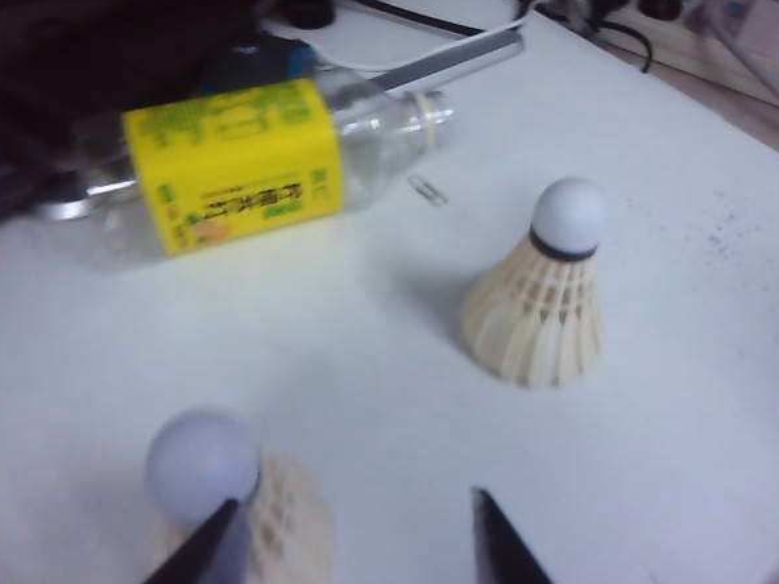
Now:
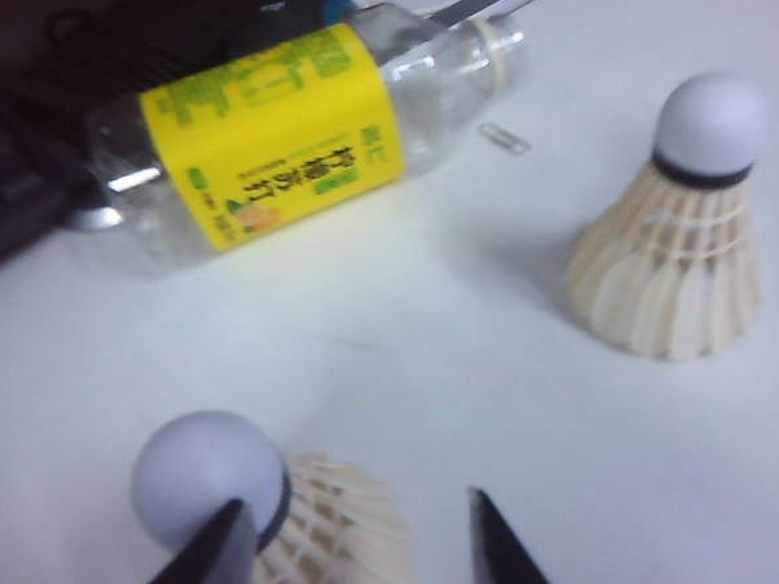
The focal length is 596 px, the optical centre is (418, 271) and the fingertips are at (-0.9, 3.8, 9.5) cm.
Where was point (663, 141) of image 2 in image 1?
[536, 223]
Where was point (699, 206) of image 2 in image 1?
[557, 272]
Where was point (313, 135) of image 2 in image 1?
[270, 169]
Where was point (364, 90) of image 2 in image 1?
[318, 139]
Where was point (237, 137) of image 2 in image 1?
[206, 163]
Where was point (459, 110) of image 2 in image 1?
[394, 163]
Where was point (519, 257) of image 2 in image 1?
[427, 292]
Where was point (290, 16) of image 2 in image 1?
[258, 58]
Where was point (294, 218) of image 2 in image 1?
[241, 235]
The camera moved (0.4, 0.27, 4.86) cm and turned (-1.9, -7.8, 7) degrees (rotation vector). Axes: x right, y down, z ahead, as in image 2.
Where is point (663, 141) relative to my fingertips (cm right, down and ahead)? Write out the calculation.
In image 1: (536, 223)
Lens distortion: small
Corrected for the turn = (536, 223) rotated by (1.9, 7.8, -7) degrees = (615, 181)
Disparity in x = 615 - 663 = -48 px
Pixels from centre = 615 - 418 = 197 px
Depth = (focal length · move right - pixels from centre · move ahead) / disparity = (596 · 0.4 - 197 · 4.86) / (-48) = (238.4 - 957.42) / (-48) = -719.02 / (-48) = 15.0 cm
Right of the camera = (x - centre x) · depth / focal length = (663 - 418) · 15.0 / 596 = 6.2 cm
Down from the camera = (y - centre y) · depth / focal length = (141 - 271) · 15.0 / 596 = -3.3 cm
Offset = (right, down, depth) - fingertips = (6.2, -3.3, 15.0) - (-0.9, 3.8, 9.5) = (7.1, -7.1, 5.5) cm
Between the fingers? no
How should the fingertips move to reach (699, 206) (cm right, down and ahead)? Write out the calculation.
In image 1: (557, 272)
Lens distortion: small
Corrected for the turn = (557, 272) rotated by (1.9, 7.8, -7) degrees = (644, 229)
Disparity in x = 644 - 699 = -55 px
Pixels from centre = 644 - 418 = 226 px
Depth = (focal length · move right - pixels from centre · move ahead) / disparity = (596 · 0.4 - 226 · 4.86) / (-55) = (238.4 - 1098.36) / (-55) = -859.96 / (-55) = 15.6 cm
Right of the camera = (x - centre x) · depth / focal length = (699 - 418) · 15.6 / 596 = 7.4 cm
Down from the camera = (y - centre y) · depth / focal length = (206 - 271) · 15.6 / 596 = -1.7 cm
Offset = (right, down, depth) - fingertips = (7.4, -1.7, 15.6) - (-0.9, 3.8, 9.5) = (8.3, -5.5, 6.1) cm
Between the fingers? no
